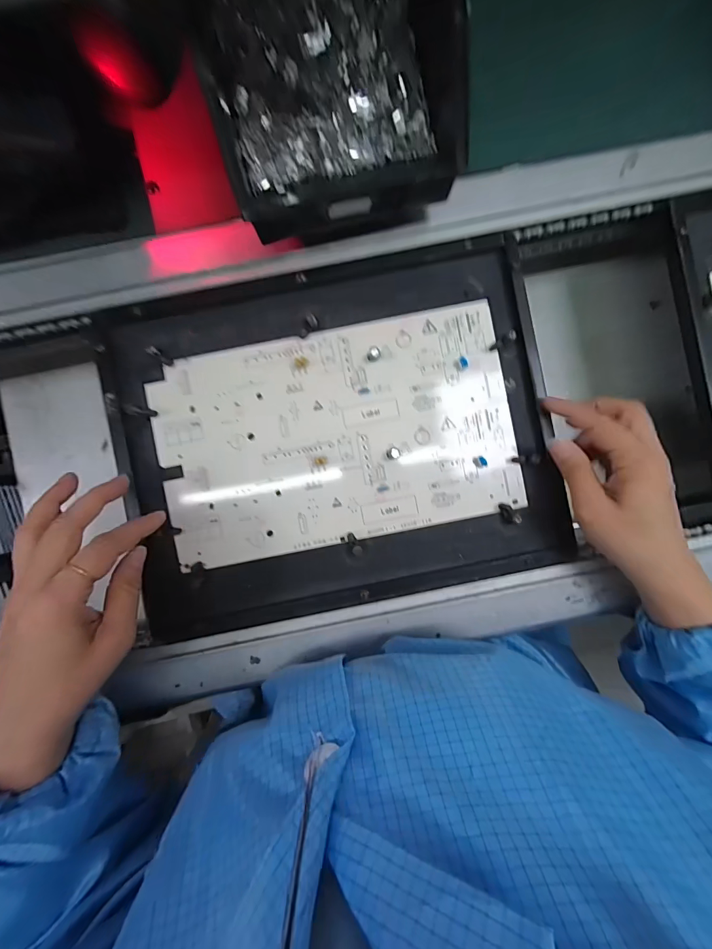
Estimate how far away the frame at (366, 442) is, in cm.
32.1
